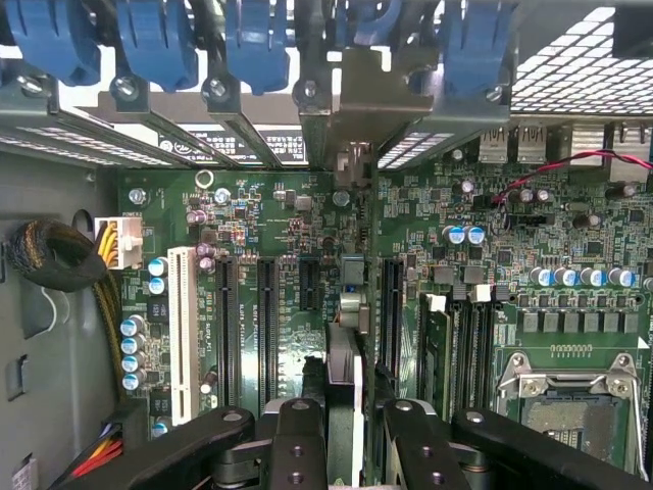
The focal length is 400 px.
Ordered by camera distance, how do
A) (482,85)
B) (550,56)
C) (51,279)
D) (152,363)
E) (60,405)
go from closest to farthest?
(482,85)
(550,56)
(51,279)
(60,405)
(152,363)

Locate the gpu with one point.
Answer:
(345,379)

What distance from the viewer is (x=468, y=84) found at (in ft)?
0.267

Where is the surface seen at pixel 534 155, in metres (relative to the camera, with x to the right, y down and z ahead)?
(0.095, -0.043, 0.182)

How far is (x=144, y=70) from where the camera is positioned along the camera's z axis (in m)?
0.078

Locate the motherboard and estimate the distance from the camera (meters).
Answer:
[255, 218], 0.199 meters

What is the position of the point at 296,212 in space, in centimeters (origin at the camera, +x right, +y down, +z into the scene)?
(-1.4, -1.8, 19.9)

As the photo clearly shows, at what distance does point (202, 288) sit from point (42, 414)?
0.080 metres

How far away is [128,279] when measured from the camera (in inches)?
7.83

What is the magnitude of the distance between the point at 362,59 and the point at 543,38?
0.140 ft

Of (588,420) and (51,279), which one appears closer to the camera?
(51,279)

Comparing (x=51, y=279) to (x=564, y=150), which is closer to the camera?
(x=51, y=279)

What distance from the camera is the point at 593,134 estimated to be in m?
0.169

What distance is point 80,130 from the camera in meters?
0.108

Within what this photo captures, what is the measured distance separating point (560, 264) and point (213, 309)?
17.7cm

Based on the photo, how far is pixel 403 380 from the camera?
20.5 centimetres

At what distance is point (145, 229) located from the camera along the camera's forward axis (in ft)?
0.649

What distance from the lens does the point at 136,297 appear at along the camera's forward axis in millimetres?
200

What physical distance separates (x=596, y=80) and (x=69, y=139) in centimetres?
16.0
